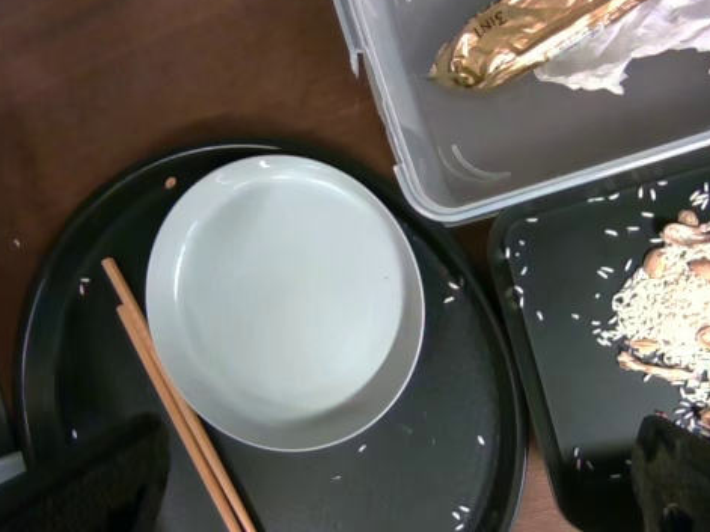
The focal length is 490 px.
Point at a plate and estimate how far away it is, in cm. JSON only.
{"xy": [284, 285], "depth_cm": 32.2}
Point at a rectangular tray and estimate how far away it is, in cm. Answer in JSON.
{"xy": [591, 401], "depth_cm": 29.0}
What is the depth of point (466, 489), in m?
0.307
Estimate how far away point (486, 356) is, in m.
0.298
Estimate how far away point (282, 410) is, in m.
0.329
